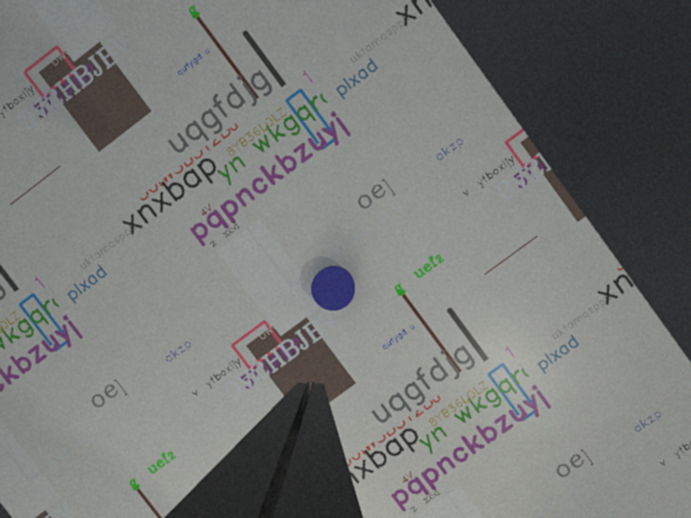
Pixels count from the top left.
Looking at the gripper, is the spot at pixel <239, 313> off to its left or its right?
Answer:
left
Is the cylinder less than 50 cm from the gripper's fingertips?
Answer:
Yes.
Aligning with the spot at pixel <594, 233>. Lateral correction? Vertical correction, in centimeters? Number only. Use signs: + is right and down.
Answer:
27.2, -4.9
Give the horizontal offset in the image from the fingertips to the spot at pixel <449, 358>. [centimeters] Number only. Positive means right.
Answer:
12.2
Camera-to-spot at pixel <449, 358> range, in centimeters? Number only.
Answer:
39.0
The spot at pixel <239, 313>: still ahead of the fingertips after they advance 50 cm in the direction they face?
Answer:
No.
